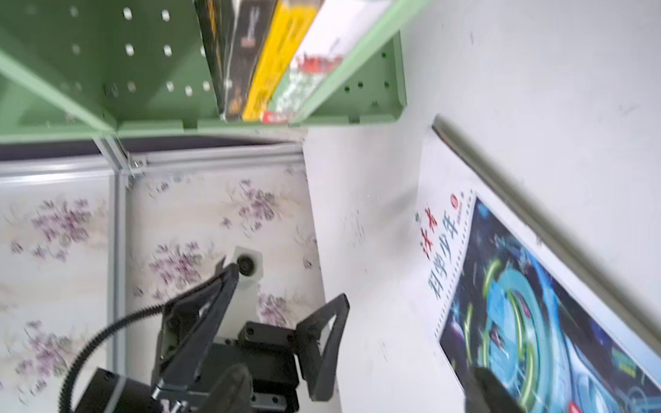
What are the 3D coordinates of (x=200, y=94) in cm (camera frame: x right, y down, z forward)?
(-12.0, -10.0, 37.3)

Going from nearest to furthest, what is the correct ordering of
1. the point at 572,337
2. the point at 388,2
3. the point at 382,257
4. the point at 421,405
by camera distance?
the point at 388,2 → the point at 572,337 → the point at 421,405 → the point at 382,257

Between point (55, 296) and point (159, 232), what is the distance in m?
0.20

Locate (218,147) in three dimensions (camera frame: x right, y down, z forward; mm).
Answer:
(-251, -129, 915)

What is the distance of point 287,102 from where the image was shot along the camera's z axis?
26.7cm

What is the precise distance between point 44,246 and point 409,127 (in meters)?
0.76

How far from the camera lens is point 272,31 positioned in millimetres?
143

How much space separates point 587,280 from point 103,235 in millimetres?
851

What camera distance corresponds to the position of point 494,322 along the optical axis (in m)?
0.30

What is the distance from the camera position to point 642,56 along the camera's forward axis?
0.17 m

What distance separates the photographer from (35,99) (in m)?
0.33

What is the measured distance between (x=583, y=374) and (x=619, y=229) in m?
0.08

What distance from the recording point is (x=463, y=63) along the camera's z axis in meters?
0.30

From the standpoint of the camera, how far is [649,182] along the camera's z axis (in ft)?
0.59

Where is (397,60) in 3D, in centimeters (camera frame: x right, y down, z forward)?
(7.2, -14.6, 40.8)

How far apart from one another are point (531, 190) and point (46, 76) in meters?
0.28

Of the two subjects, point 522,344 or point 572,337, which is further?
point 522,344

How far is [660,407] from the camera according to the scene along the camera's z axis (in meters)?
0.18

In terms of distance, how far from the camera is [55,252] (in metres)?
0.81

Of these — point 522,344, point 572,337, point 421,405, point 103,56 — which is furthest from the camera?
point 421,405

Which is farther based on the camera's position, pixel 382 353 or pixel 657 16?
pixel 382 353

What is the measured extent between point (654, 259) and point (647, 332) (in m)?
0.03

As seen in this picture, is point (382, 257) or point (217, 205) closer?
point (382, 257)
